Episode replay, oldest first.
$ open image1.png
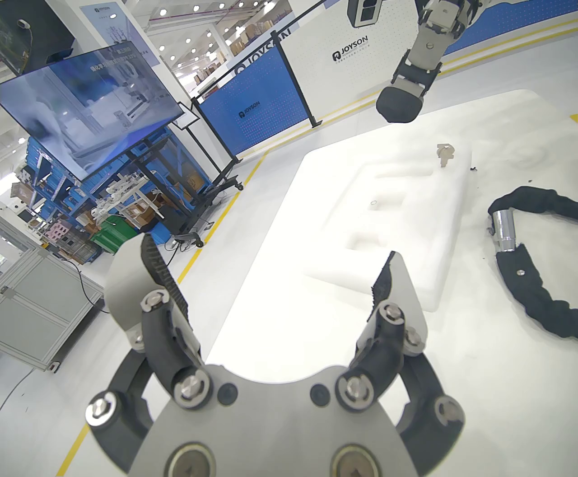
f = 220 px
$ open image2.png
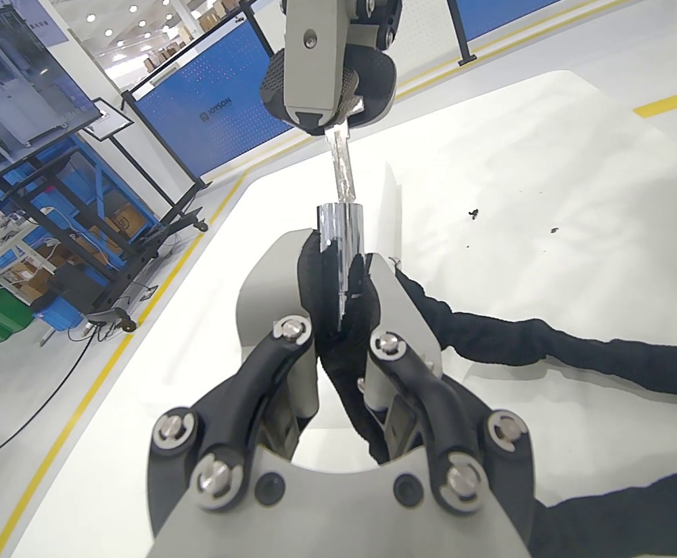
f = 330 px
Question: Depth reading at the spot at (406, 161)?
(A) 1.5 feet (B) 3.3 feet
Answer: A

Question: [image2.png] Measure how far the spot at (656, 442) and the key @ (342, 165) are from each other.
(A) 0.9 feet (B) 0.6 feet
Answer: B

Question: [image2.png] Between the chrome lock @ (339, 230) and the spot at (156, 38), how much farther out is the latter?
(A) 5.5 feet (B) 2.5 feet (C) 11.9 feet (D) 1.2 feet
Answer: C

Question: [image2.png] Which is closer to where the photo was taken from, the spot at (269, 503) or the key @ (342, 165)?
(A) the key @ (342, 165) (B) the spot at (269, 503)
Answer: B

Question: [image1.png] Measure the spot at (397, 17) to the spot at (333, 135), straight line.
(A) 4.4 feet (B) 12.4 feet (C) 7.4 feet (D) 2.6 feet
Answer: A

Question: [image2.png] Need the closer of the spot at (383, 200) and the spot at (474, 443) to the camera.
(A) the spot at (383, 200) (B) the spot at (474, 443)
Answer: B

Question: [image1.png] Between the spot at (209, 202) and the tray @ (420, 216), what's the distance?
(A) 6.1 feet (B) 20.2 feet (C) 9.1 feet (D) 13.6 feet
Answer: C

